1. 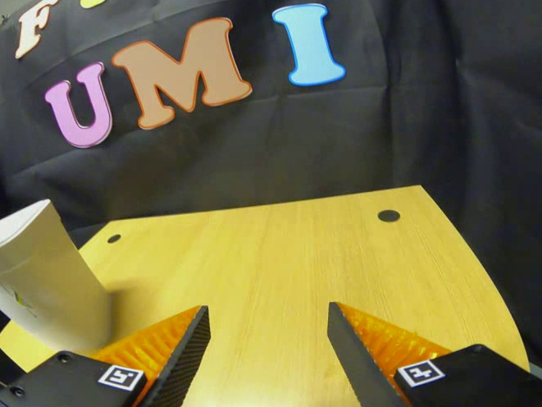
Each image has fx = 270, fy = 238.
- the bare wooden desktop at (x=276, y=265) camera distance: 547mm
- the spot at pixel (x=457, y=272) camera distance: 391mm
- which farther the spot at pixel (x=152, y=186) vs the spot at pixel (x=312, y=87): the spot at pixel (x=152, y=186)
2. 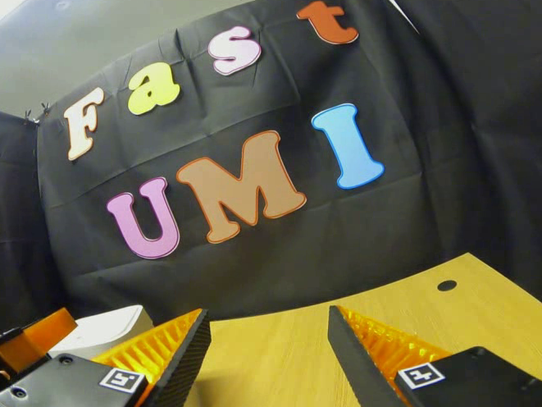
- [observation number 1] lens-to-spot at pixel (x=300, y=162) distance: 835mm
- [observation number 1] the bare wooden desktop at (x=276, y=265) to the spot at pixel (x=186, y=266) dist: 219mm
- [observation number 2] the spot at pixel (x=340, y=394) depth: 372mm
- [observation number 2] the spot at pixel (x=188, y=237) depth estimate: 865mm
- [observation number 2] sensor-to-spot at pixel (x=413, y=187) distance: 829mm
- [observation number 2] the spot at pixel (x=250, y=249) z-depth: 880mm
